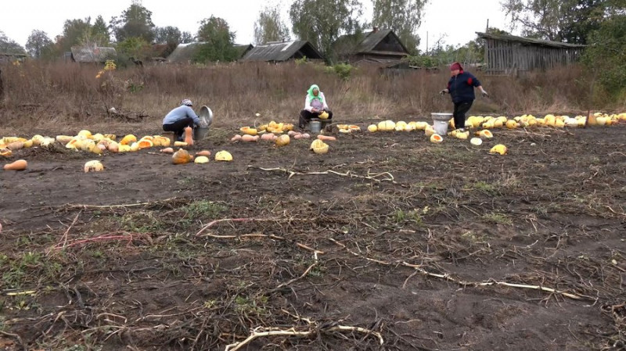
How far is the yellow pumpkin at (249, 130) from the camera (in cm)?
920.3
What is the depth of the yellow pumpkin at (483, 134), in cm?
898.4
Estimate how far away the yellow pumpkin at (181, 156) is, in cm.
621.1
